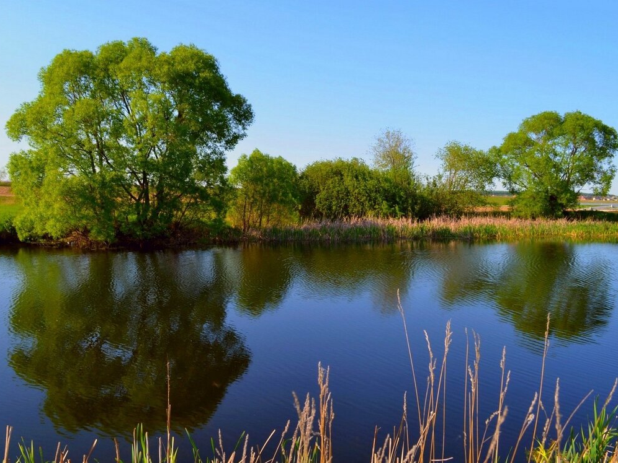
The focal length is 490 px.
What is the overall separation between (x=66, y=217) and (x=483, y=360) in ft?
65.2

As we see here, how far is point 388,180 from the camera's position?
36749 mm

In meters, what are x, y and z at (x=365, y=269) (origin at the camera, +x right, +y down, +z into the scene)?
(2.08, 1.42, 18.60)

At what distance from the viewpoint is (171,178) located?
2384cm

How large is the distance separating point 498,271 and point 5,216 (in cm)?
2504

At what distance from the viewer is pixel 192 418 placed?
6.26 meters

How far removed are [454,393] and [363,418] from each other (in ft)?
5.35

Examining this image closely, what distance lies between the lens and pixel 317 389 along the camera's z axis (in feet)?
23.7

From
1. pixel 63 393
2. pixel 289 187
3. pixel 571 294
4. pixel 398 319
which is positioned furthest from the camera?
pixel 289 187

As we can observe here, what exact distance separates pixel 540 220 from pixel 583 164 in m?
10.1

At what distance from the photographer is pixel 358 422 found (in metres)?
6.22

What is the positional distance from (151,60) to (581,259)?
21.4 metres

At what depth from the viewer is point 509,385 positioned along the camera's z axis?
7.48 m

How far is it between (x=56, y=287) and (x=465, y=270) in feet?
45.4

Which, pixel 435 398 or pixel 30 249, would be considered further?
pixel 30 249

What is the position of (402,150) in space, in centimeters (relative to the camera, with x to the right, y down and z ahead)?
(862, -755, 4631)

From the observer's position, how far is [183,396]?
22.7 feet

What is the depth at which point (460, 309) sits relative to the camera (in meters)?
12.3

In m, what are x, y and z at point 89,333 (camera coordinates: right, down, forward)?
(-4.52, 2.10, 9.95)

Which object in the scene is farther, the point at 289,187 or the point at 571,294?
the point at 289,187

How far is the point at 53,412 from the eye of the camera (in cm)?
633

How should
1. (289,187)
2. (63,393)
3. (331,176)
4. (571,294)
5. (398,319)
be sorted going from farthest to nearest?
1. (331,176)
2. (289,187)
3. (571,294)
4. (398,319)
5. (63,393)

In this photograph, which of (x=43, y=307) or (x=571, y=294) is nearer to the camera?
(x=43, y=307)
